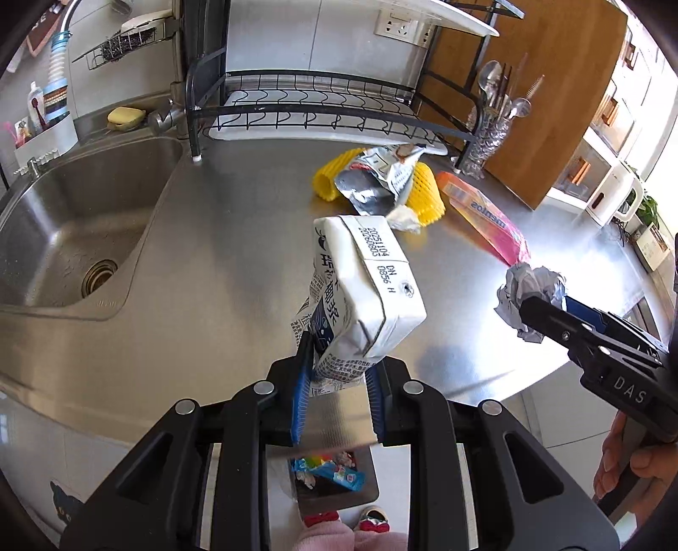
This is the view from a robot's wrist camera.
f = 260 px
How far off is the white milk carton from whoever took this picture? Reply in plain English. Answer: Roughly 7.6 cm.
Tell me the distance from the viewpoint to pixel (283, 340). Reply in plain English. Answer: Somewhere near 18.0 cm.
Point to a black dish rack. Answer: (314, 110)
